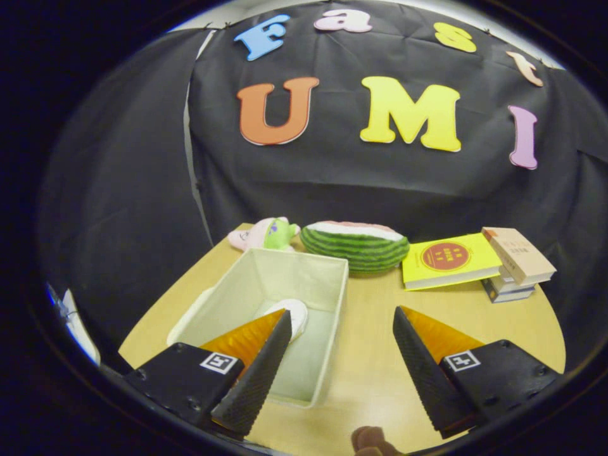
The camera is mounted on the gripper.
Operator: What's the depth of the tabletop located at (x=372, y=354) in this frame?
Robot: That's 29.7 cm.
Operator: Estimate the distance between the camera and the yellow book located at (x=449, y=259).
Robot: Around 42.9 cm.
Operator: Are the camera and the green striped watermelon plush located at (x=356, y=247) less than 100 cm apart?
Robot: yes
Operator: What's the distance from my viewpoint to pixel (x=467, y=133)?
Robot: Pixel (x=467, y=133) sits about 45.8 cm away.
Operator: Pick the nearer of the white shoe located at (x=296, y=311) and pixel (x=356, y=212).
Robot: The white shoe located at (x=296, y=311) is the nearer one.
